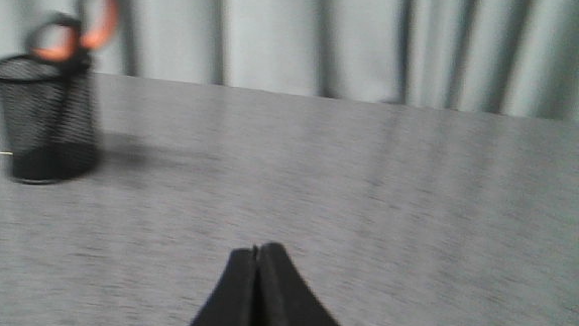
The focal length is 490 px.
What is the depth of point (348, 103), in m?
0.623
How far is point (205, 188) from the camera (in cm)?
42.6
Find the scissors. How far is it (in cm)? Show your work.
Position in the image: (78, 38)
Edges: (38, 61), (116, 0)
Span in pixels = sqrt((116 - 38)^2 + (61 - 0)^2) = 99 px
Real span ≈ 7.5 cm
Distance from the camera = focal length * real span / span in pixels = 490 * 7.5 / 99 = 37.1 cm
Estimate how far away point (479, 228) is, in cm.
37.7
